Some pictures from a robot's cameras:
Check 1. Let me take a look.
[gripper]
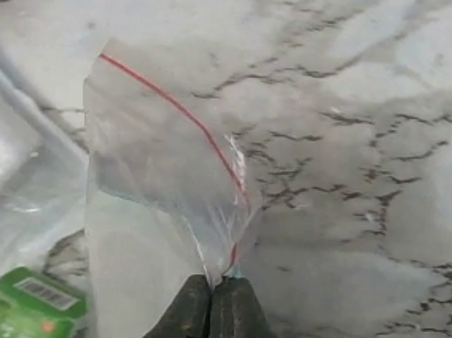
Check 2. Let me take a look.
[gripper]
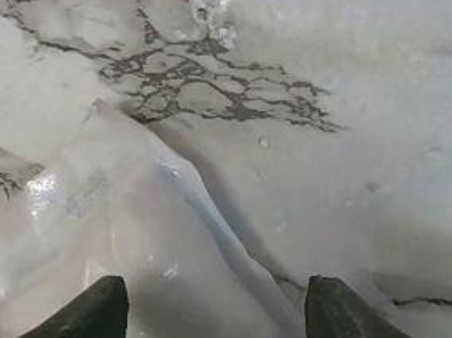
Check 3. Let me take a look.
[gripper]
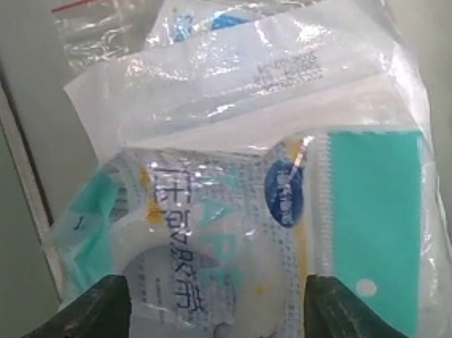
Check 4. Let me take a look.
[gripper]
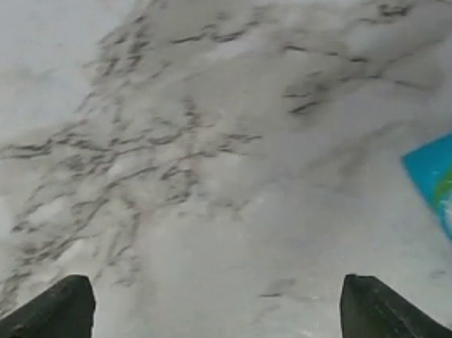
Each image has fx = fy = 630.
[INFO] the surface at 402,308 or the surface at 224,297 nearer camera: surface at 402,308
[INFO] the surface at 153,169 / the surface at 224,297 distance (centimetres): 5.4
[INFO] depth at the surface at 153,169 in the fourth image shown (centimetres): 22.5
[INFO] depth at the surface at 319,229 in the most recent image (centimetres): 21.6
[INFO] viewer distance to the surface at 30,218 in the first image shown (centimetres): 23.2
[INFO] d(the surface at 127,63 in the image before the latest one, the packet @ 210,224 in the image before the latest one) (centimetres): 5.2
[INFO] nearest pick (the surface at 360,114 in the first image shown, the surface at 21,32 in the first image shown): surface at 360,114 in the first image shown
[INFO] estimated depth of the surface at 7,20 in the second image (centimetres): 19.2
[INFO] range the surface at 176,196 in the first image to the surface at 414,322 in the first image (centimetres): 8.3
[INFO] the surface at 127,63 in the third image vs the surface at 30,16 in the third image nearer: surface at 127,63 in the third image
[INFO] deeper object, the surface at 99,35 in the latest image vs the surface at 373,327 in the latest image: surface at 99,35 in the latest image
